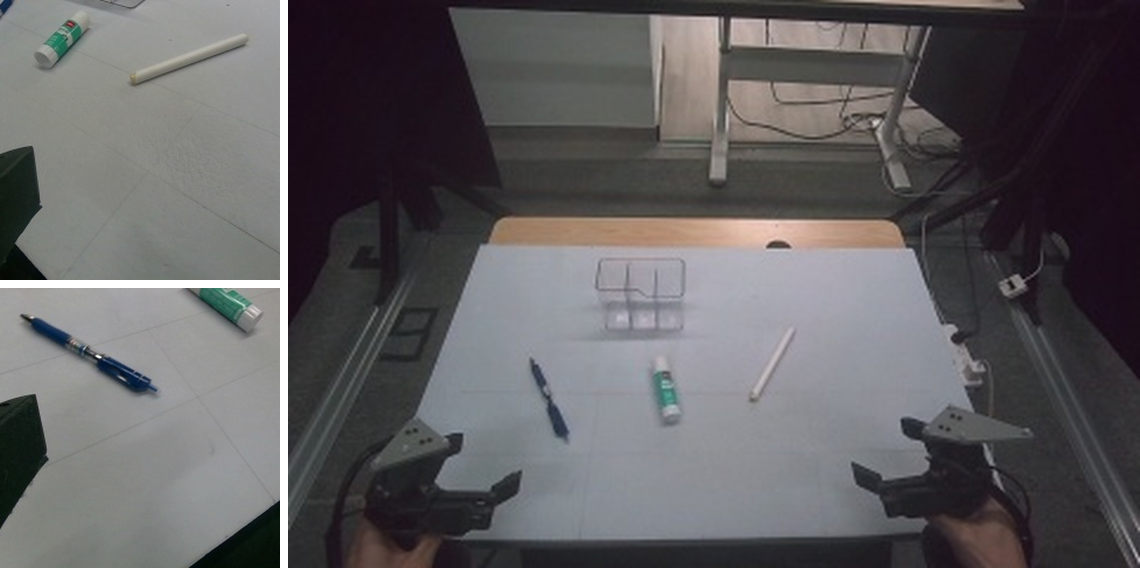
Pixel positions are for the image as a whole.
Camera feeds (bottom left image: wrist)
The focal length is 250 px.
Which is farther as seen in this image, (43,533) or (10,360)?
(10,360)

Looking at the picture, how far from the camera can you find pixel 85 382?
223 mm

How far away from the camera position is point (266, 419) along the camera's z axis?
227 millimetres

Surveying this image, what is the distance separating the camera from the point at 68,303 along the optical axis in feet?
0.87

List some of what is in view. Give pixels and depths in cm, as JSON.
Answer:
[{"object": "pen", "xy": [92, 352], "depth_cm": 23.0}]

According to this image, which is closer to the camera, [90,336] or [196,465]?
[196,465]

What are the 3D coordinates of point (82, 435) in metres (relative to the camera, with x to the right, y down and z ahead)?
(-0.045, 0.006, 0.200)

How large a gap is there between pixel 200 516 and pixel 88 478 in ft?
0.28

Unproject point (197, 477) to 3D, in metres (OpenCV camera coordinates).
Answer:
(0.045, 0.039, 0.195)

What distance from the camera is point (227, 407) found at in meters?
0.23

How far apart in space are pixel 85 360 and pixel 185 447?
11.9 centimetres

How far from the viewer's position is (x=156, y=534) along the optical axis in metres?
0.17

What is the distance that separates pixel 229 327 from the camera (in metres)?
0.28

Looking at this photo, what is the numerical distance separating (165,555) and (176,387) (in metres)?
0.14

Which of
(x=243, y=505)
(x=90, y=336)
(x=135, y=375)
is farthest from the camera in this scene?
(x=90, y=336)

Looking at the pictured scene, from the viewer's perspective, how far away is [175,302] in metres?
0.29

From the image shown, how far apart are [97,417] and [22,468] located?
13.2 centimetres

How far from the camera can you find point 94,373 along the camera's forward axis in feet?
0.75
